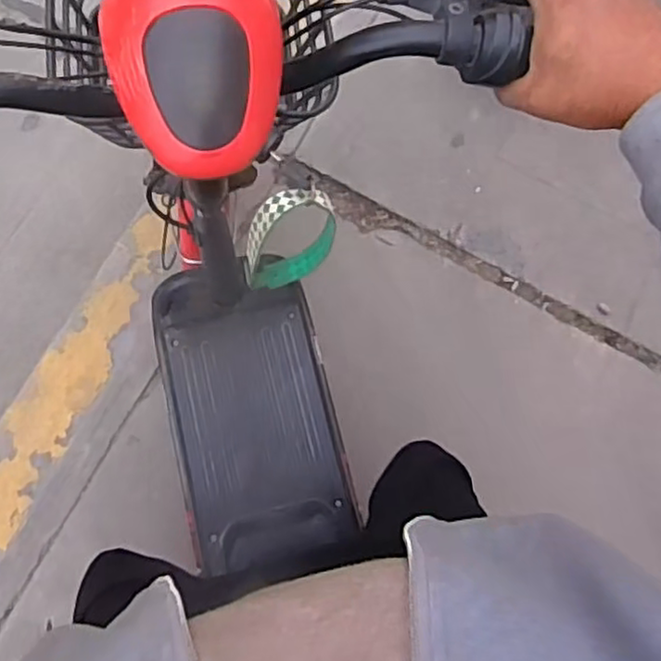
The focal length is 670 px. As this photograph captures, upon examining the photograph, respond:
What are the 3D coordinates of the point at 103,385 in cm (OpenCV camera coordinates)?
(-44.1, 9.6, 130.0)

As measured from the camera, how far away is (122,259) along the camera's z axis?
133.3 cm

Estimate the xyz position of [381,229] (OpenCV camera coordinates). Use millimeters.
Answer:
(105, -223, 1417)

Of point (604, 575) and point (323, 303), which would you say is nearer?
point (604, 575)

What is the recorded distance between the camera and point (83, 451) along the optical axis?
1283mm

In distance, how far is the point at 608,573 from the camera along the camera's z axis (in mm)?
361

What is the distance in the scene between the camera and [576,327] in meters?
1.436

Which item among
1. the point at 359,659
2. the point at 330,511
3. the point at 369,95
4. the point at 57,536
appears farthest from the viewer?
the point at 369,95

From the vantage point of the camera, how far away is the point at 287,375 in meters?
1.076

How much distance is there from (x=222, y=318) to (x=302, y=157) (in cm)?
51.7

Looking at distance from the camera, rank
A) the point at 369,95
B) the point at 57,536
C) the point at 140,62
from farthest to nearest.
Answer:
the point at 369,95
the point at 57,536
the point at 140,62

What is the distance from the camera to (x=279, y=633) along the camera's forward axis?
0.321m

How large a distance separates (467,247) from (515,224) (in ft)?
0.399

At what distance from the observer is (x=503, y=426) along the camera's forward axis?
1.182m

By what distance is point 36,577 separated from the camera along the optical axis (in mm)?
1241

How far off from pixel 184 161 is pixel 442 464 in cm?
62.4

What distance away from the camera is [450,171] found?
57.36 inches

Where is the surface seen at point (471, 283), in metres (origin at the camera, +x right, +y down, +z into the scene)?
(0.288, -0.109, 1.413)

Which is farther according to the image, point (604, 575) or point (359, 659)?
point (604, 575)

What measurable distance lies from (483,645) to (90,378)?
3.702ft

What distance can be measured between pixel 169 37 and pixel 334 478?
0.804 m

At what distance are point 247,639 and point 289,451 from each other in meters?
0.739
